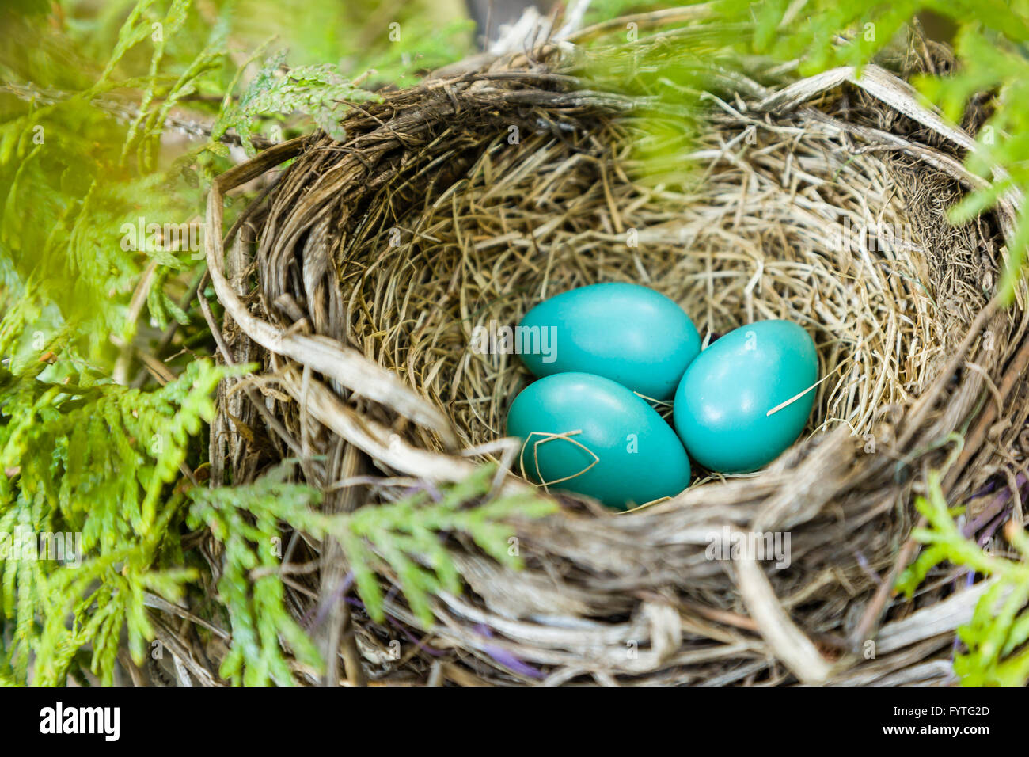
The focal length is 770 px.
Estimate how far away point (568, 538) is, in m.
0.080
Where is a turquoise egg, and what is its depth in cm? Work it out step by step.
Location: (602, 432)
Endpoints: (511, 404), (689, 480)
Size in pixels = sqrt((689 - 511)^2 + (480 - 404)^2) = 194 px
Real size: about 2.8 cm
Depth = focal length * real size / size in pixels = 770 * 2.8 / 194 = 11.1 cm
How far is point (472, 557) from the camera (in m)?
0.083
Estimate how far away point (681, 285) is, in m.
0.143
